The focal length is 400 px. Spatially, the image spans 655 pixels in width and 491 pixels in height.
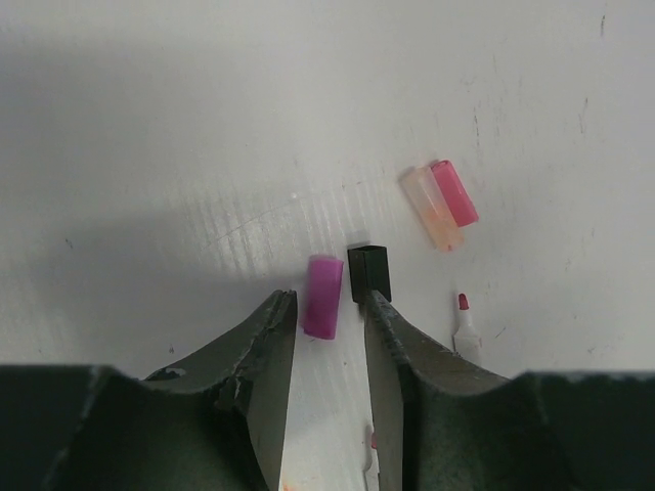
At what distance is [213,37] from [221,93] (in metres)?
0.018

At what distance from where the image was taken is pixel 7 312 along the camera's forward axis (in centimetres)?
11.3

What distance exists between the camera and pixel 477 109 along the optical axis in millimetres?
191

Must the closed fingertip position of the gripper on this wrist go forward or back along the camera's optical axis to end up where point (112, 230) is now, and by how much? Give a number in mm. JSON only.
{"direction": "back", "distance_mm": 26}

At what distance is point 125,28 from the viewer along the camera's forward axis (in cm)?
12.1

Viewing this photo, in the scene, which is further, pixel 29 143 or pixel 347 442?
pixel 347 442

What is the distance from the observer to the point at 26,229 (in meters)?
0.113

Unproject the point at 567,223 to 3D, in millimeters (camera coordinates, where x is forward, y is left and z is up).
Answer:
(232, -139, 15)

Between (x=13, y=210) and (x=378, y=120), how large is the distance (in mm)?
129

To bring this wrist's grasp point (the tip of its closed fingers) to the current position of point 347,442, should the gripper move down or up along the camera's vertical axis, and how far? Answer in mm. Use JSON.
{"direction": "down", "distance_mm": 65}

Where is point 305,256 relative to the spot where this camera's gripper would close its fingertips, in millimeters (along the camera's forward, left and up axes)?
(5, 9, 15)

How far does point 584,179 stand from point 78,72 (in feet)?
0.841

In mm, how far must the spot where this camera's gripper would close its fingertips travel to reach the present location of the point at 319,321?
10

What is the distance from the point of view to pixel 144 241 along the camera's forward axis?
128 mm

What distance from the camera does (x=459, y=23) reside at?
0.182m

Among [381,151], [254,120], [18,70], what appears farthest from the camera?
[381,151]

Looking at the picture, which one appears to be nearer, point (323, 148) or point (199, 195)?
point (199, 195)

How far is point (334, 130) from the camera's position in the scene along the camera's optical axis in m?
0.157

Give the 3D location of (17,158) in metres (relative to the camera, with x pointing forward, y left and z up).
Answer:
(0.111, 0.087, 0.026)

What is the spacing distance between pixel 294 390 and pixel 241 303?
0.042 meters

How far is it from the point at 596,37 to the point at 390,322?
23.6cm

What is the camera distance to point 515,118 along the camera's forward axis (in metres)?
0.204

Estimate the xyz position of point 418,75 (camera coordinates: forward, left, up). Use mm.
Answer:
(173, -39, 76)

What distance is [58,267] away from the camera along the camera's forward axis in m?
0.118

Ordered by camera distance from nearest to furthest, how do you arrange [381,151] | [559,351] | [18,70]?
[18,70], [381,151], [559,351]
